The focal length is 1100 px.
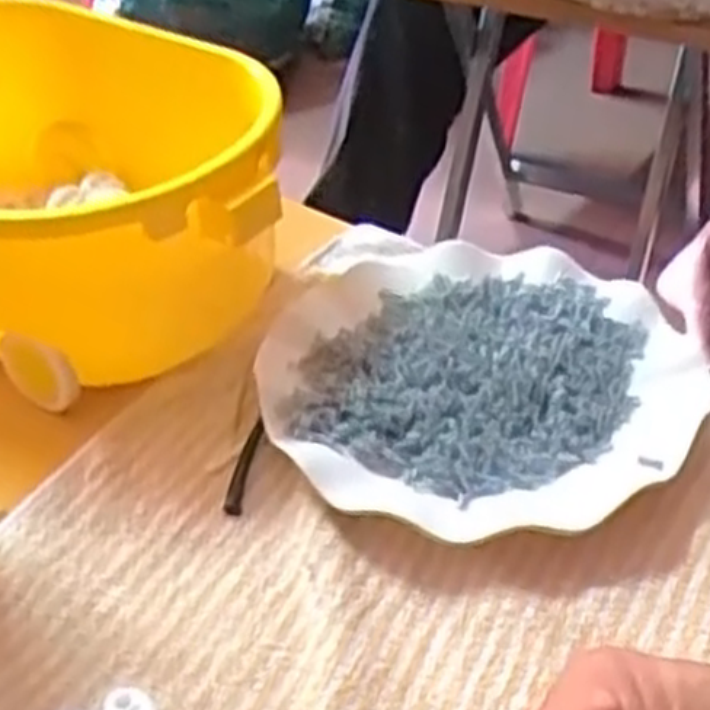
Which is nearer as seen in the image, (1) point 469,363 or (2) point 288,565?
(2) point 288,565

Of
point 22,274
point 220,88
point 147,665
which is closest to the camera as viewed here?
point 147,665

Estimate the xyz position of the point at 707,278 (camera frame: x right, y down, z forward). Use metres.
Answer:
(0.450, -0.097, 1.371)

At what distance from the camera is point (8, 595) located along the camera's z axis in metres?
0.418

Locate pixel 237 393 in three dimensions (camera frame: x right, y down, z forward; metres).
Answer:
(-0.051, 0.018, 0.500)

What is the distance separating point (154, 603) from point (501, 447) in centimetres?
14.8

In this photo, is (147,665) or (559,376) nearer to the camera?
(147,665)

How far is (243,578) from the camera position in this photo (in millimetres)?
418

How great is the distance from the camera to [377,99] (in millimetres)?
1410

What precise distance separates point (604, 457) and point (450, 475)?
65 millimetres

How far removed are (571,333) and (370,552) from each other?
145 millimetres

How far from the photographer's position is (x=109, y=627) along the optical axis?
0.403 meters

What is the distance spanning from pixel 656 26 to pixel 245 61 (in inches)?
18.47

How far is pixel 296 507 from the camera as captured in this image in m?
0.436

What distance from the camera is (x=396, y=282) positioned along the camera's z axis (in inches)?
20.79

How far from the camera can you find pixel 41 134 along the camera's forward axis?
622 millimetres

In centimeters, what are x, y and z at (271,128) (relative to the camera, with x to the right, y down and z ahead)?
(-3.4, -9.4, 47.5)

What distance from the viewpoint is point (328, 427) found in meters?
0.451

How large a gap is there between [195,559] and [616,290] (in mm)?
231

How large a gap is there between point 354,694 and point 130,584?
100 millimetres

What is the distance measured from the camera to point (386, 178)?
4.906ft

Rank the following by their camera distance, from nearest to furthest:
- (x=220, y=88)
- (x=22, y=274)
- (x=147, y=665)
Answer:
(x=147, y=665), (x=22, y=274), (x=220, y=88)
